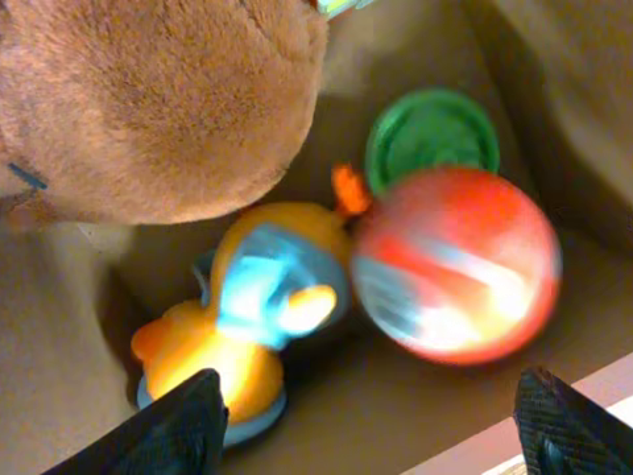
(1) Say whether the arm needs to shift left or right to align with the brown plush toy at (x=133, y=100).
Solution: left
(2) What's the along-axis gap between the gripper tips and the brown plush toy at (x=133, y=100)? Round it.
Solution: around 2 centimetres
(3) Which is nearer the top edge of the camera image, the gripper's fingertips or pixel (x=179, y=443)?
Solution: the gripper's fingertips
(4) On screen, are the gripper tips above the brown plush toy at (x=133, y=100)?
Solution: no
